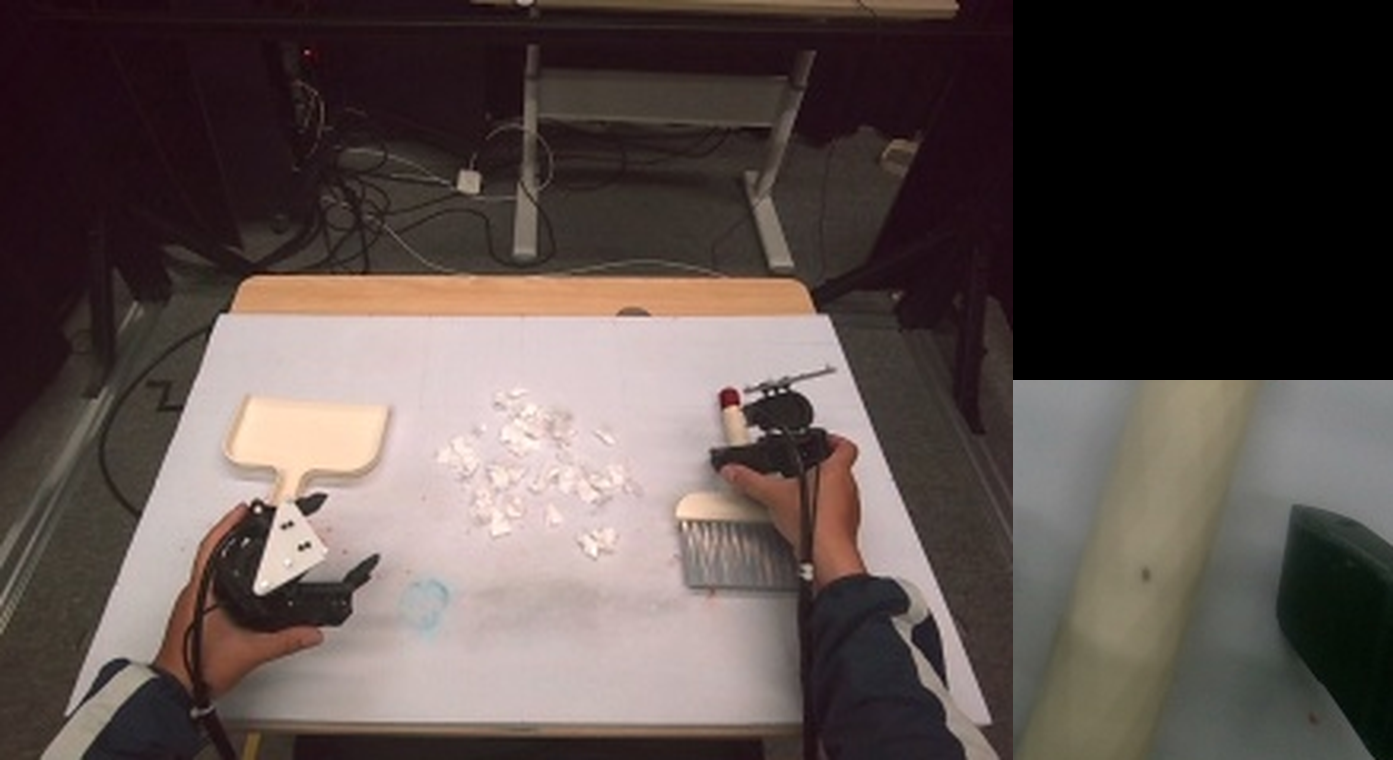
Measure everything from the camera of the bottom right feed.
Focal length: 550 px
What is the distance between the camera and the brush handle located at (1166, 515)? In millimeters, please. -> The brush handle located at (1166, 515) sits about 96 mm away.
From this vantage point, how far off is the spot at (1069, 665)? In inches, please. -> Roughly 3.4 in from the viewpoint.
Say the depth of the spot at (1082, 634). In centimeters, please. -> That's 8.9 cm.
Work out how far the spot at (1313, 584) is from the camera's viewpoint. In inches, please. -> Somewhere near 3.5 in.
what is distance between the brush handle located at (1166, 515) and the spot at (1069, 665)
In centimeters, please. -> roughly 3.0 cm
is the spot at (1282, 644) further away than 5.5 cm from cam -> yes
